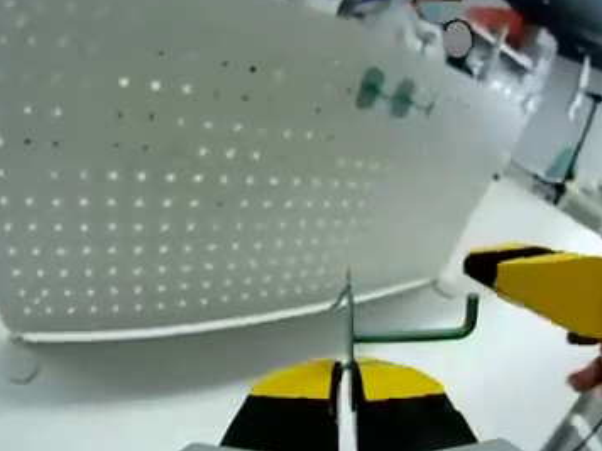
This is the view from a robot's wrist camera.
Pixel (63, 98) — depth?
About 0.214 m
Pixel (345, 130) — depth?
About 0.358 m
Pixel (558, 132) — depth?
About 3.959 m
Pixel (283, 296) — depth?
About 0.462 m
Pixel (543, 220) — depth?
About 1.313 m
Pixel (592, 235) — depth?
About 1.387 m
